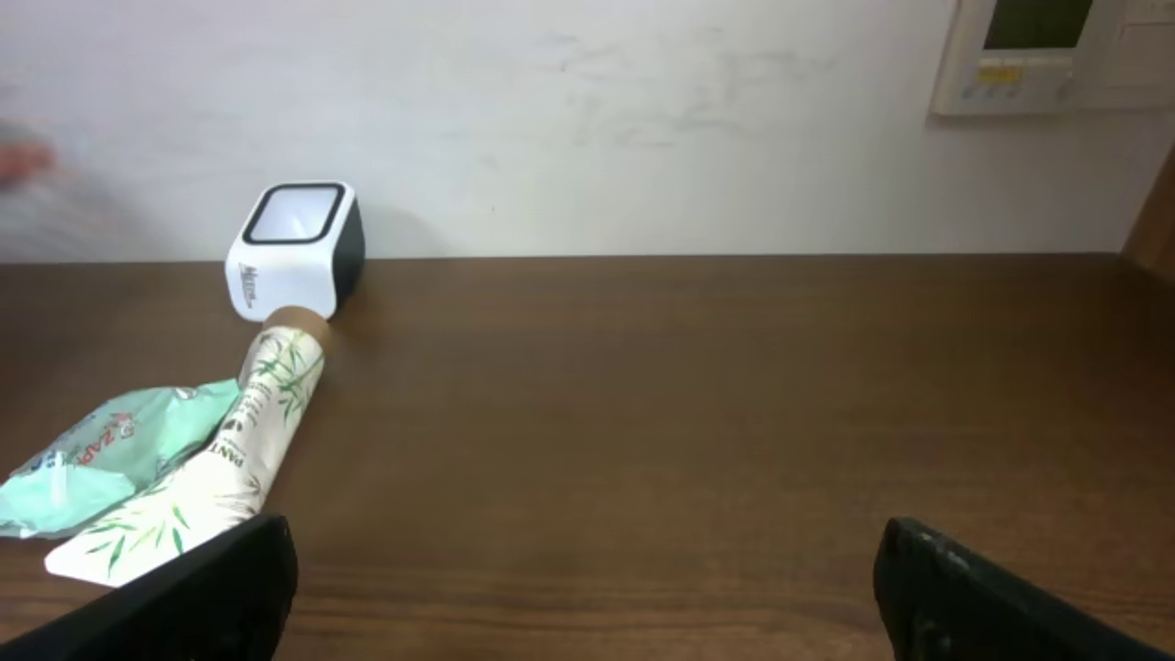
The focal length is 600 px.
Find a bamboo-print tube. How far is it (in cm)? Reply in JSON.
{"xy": [210, 494], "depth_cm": 28.9}
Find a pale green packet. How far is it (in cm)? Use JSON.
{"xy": [153, 425], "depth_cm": 33.5}
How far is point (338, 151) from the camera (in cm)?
58.2
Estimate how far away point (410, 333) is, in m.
0.493
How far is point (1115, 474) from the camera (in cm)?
34.3
